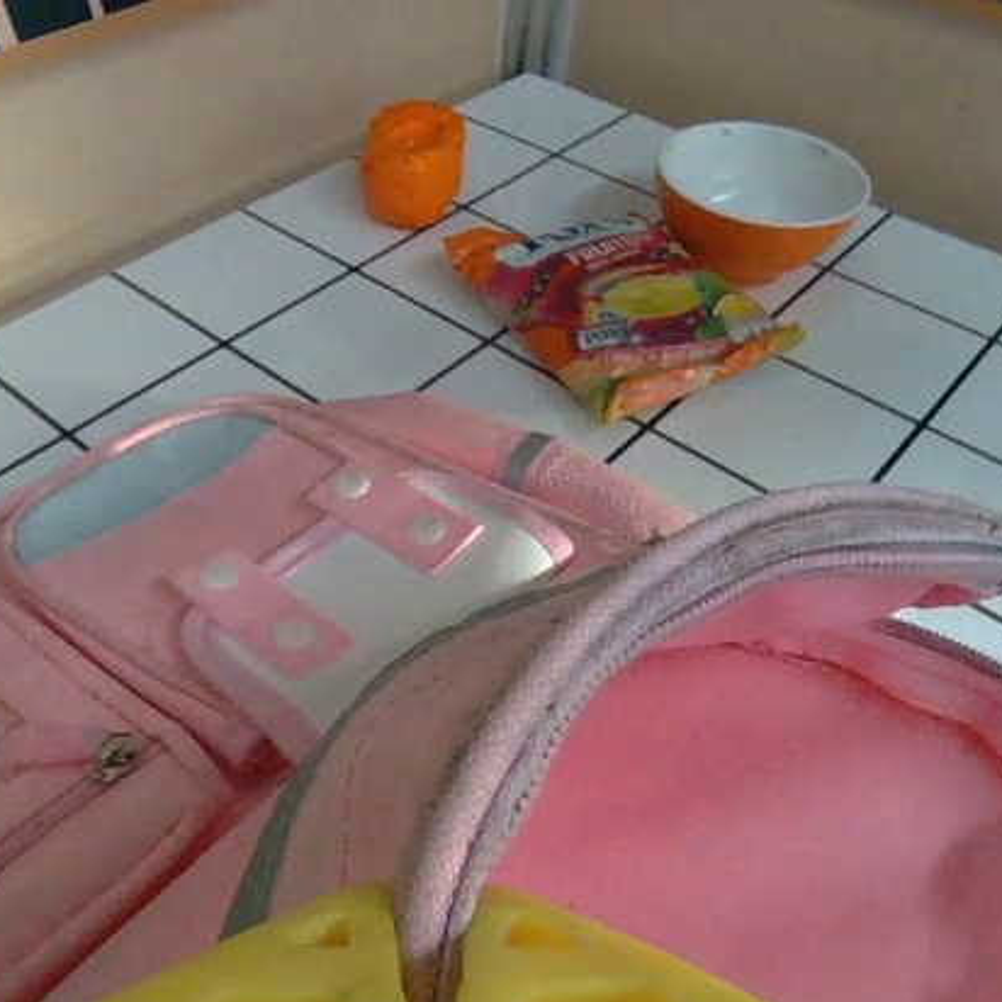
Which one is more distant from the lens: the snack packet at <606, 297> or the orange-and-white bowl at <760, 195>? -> the orange-and-white bowl
